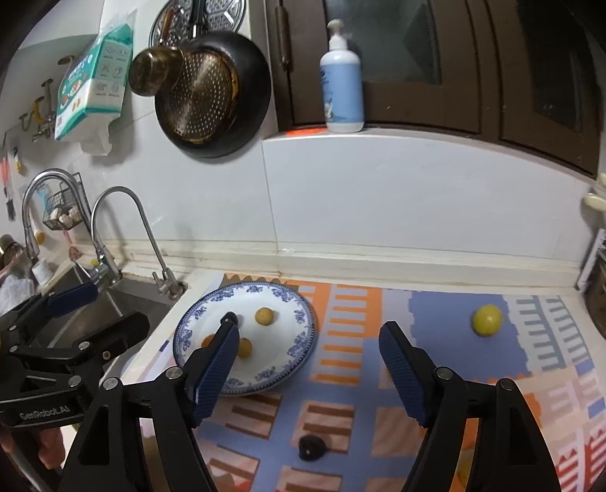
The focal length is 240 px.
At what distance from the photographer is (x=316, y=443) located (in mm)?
172

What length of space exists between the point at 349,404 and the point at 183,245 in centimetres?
46.4

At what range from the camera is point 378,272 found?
401 mm

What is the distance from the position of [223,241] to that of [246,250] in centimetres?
5.5

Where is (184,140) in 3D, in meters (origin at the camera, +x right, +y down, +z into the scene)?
(-0.193, -0.175, 0.331)

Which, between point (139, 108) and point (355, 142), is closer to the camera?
point (355, 142)

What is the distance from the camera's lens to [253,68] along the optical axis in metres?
0.262

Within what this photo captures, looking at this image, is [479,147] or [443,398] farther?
[479,147]

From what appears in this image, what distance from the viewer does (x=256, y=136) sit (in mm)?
344

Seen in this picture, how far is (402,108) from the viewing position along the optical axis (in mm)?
326

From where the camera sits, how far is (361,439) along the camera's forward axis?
0.184 meters

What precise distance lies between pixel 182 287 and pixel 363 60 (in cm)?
56.0

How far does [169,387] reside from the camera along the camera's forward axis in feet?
0.199

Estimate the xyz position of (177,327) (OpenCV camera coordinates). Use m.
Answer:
(-0.201, 0.127, 0.330)

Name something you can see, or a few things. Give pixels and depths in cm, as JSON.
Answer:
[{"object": "dark fruit", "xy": [311, 447], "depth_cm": 16.8}, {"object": "yellow-green round fruit", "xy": [487, 320], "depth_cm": 25.2}]

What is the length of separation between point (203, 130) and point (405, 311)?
0.416m

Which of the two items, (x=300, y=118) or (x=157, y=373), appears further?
(x=300, y=118)

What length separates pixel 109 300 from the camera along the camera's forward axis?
0.456m
